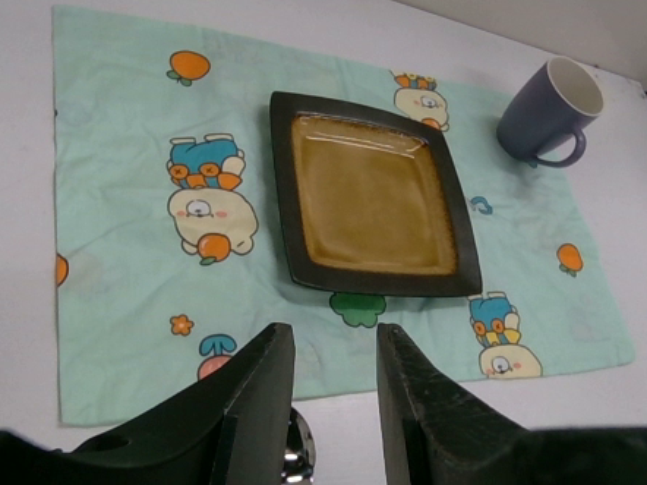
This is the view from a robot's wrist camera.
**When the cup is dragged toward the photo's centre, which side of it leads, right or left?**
Left

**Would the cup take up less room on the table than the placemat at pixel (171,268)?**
Yes

